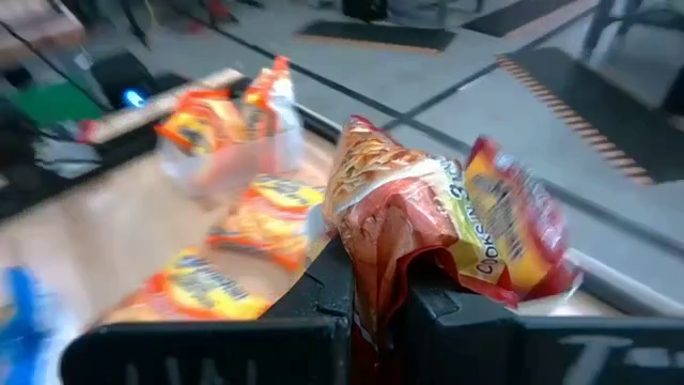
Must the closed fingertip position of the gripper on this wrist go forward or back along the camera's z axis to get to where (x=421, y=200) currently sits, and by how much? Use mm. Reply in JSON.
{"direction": "back", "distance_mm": 24}

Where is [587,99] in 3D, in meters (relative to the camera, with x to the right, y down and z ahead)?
(1.476, -0.544, 2.070)

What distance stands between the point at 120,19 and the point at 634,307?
5362 mm

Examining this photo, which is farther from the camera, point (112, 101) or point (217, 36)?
point (217, 36)

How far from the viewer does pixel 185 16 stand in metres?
4.140

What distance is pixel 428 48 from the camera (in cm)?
279.3

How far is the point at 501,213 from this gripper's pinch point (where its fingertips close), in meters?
0.205

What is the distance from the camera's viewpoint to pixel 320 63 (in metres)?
2.798

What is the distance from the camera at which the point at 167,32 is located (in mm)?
3846

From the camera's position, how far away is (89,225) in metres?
0.460

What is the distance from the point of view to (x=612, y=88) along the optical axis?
7.008ft

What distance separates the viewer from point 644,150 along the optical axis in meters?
1.714

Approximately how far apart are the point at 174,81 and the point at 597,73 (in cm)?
309.1

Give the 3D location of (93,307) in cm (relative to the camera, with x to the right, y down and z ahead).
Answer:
(-26.0, 12.3, 36.6)

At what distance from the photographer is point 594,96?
6.856ft

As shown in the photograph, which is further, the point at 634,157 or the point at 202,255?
the point at 634,157

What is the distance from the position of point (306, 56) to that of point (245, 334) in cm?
312.9

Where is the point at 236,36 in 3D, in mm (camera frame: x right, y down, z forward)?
(-1022, -1533, 3470)

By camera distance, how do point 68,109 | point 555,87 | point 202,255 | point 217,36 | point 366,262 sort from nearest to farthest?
point 366,262, point 202,255, point 68,109, point 555,87, point 217,36

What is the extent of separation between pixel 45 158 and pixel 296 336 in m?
0.631

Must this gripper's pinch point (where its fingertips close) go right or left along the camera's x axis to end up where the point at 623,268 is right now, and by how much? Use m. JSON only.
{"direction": "right", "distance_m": 1.043}

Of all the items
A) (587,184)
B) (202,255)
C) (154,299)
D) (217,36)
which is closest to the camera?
(154,299)

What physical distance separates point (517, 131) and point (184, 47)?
3.097 m

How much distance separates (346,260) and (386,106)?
7.287 ft

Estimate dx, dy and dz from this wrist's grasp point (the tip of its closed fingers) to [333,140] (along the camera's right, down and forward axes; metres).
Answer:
(-0.019, -0.095, 0.421)

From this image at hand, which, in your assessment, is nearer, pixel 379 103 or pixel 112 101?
pixel 112 101

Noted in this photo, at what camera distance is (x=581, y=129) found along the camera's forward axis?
1.879 metres
